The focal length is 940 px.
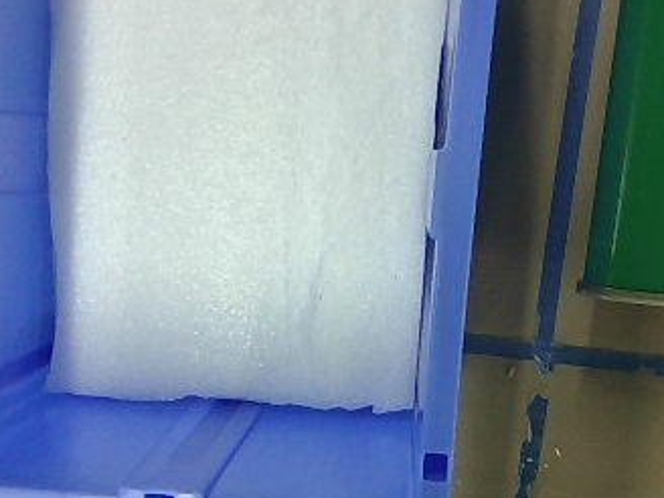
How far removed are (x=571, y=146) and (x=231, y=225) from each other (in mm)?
163

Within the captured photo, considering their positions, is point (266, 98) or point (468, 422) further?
point (468, 422)

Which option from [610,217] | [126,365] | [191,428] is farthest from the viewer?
[126,365]

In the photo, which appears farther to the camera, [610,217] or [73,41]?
[73,41]

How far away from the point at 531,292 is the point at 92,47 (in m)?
0.226

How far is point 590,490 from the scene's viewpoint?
45.5cm

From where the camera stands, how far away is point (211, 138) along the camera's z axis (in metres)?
0.422

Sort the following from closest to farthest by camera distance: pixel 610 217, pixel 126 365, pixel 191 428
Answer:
1. pixel 610 217
2. pixel 191 428
3. pixel 126 365

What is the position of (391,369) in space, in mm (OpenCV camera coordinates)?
(27, 55, 425)

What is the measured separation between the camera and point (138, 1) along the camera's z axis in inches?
16.59

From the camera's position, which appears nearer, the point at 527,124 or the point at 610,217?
the point at 610,217

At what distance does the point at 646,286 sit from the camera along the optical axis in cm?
37.2

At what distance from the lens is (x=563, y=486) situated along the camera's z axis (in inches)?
17.94

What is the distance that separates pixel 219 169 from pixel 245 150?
1.4cm

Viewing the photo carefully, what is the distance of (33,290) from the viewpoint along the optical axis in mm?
428

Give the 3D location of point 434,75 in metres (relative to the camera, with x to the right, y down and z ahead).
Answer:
(0.045, -0.075, 0.413)

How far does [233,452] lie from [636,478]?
208mm

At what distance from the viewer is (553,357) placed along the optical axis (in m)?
0.451

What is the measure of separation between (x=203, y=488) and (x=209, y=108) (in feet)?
0.553

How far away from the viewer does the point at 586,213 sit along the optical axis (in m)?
0.443

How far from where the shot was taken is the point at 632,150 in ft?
1.212

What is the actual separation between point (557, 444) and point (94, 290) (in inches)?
9.11

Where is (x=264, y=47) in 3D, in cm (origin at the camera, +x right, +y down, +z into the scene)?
(-2.8, -8.6, 41.8)
